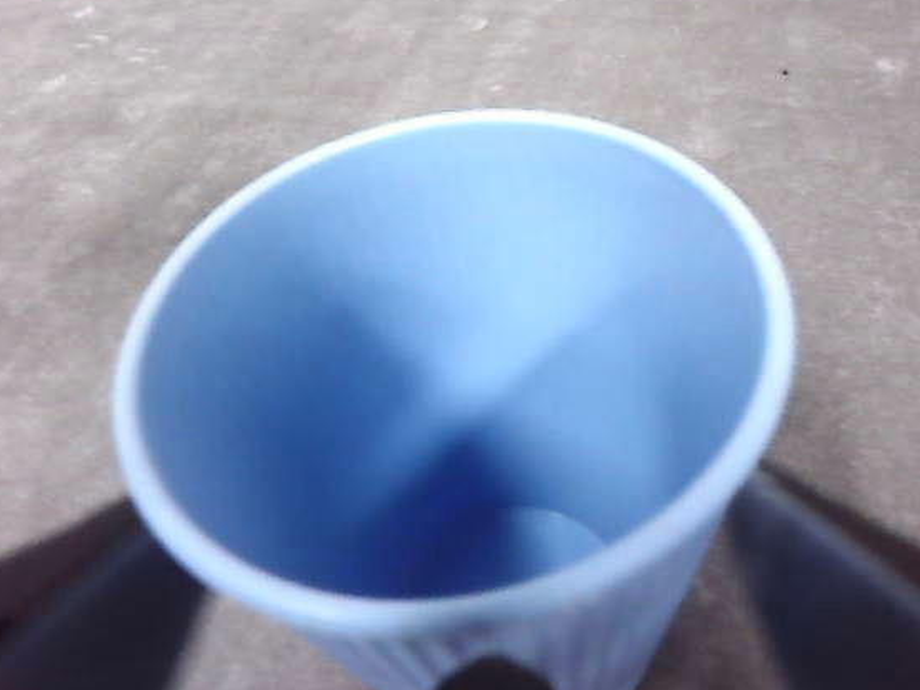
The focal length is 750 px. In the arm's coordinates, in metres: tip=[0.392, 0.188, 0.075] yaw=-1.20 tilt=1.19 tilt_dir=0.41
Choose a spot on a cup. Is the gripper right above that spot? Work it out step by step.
Cup: pixel (452, 372)
Where the gripper would land: (498, 593)
Error right in the picture: about -0.005 m
Error up in the picture: about 0.019 m
Picture right, in the arm's axes = (cos(yaw), sin(yaw)) = (cos(-1.20), sin(-1.20)) = (0.362, -0.932)
Picture up, in the arm's axes = (-sin(yaw), cos(yaw)) = (0.932, 0.362)
Move = error right * picture right + error up * picture up = -0.005 * (0.362, -0.932) + 0.019 * (0.932, 0.362) = (0.016, 0.012) m
Goal = tip + move = (0.392, 0.188) + (0.016, 0.012) = (0.408, 0.200) m
Length of the move = sqrt(0.016^2 + 0.012^2) = 0.02000 m
Lined up (within 0.02 m)? 0.02000 >= 0.02, so no
